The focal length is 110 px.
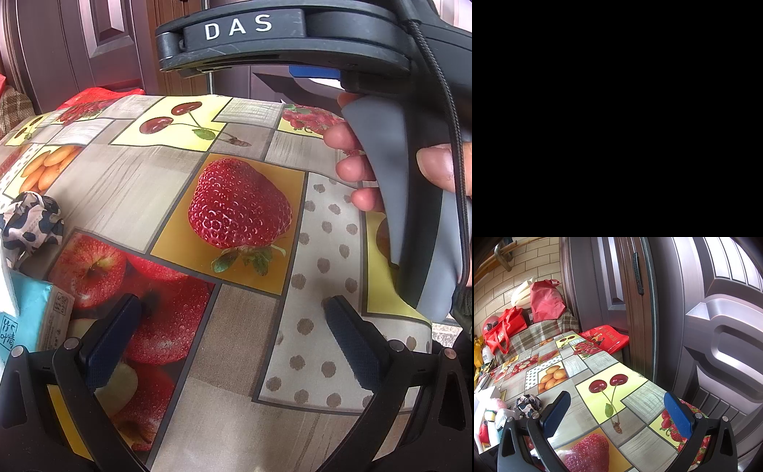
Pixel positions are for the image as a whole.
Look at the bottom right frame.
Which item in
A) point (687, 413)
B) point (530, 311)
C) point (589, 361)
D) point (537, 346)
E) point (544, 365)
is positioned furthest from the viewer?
point (530, 311)

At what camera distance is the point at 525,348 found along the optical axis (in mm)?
607

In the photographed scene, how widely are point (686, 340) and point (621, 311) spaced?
40.7 cm

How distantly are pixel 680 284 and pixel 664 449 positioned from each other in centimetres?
43.4

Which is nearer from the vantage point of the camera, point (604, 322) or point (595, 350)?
point (595, 350)

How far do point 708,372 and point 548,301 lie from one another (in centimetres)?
96.4

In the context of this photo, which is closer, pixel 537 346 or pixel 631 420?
pixel 631 420

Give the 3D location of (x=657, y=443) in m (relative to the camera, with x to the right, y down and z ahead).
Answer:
(0.055, 0.114, 0.111)

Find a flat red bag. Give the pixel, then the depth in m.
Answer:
(606, 339), 0.694 m

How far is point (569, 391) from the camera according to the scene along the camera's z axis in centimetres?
22.7

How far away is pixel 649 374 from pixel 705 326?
275 millimetres

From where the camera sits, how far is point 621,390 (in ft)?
0.681

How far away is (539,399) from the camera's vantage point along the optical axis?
0.624ft

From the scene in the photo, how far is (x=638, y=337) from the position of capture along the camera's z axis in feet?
1.241

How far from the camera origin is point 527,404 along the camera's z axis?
0.517 ft

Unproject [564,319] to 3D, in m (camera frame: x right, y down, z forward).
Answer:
(-0.361, -0.275, 0.669)

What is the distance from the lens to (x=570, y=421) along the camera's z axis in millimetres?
162

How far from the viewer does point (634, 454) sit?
106 mm

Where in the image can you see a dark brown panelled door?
[717, 327]
